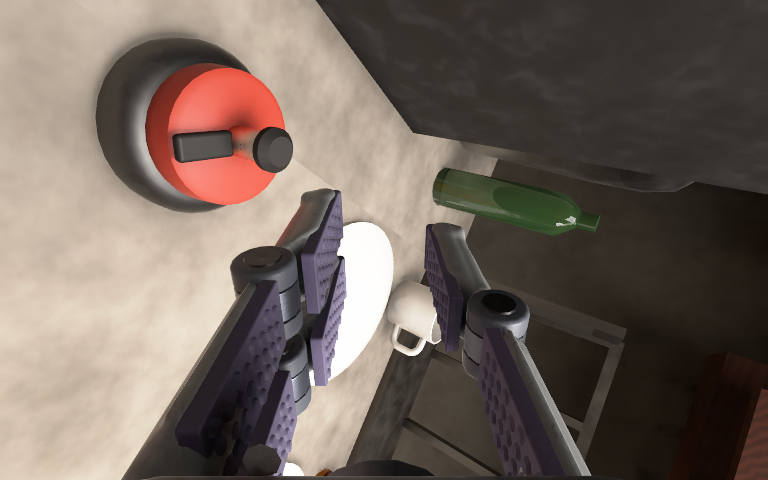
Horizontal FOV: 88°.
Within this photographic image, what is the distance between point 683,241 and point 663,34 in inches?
53.23

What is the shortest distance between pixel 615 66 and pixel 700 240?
1.33 meters

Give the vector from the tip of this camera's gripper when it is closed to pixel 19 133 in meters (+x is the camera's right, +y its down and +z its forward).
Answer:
(-0.216, -0.073, 0.103)

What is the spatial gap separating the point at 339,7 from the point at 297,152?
0.14m

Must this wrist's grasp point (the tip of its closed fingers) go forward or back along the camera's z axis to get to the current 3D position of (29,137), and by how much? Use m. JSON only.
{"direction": "forward", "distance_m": 0.107}

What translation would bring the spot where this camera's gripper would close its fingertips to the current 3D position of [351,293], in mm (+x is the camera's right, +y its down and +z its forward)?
(-45, 63, 410)

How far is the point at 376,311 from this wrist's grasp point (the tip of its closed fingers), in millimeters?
498

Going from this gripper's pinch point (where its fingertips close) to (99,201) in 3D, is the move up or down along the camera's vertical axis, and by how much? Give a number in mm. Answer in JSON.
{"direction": "up", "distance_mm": 37}

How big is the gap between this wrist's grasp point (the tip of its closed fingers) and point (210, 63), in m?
0.23

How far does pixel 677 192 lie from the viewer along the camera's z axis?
1379 mm

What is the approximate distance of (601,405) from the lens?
715mm

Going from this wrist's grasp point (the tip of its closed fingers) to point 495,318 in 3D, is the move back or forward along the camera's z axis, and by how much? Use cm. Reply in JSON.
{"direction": "back", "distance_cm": 4.0}

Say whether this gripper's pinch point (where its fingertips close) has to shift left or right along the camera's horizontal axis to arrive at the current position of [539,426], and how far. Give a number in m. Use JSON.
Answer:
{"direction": "right", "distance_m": 0.026}

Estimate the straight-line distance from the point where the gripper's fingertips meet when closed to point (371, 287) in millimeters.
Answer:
455

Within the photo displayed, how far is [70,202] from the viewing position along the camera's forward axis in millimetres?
266

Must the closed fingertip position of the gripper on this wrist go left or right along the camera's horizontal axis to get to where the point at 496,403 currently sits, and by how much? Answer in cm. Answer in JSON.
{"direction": "right", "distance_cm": 2.3}

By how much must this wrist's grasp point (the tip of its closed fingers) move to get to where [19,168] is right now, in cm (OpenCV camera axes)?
(-22.0, -5.3, 10.7)

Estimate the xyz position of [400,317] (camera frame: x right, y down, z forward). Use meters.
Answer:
(0.028, 0.129, 0.664)

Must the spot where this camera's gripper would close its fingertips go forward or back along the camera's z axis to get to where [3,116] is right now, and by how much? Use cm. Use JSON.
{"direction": "forward", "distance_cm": 9.5}

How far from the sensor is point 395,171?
0.58 metres
